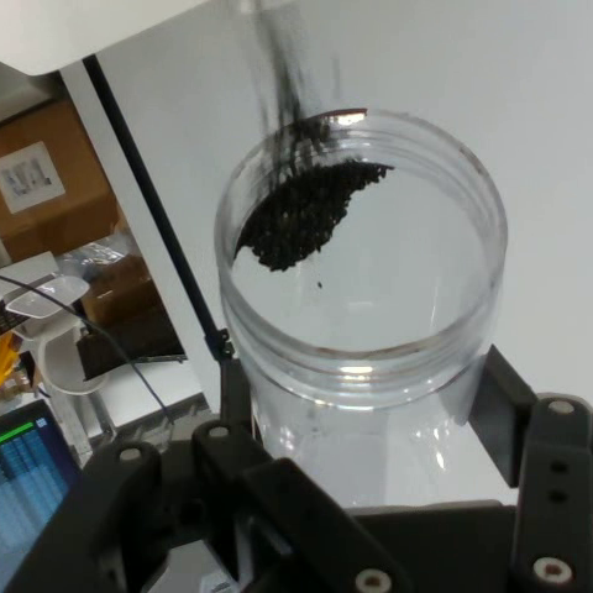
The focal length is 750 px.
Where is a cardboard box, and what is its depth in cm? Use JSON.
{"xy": [36, 173], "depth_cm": 130.3}
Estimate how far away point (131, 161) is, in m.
0.921
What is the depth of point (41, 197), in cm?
131.1
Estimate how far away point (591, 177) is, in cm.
99.0
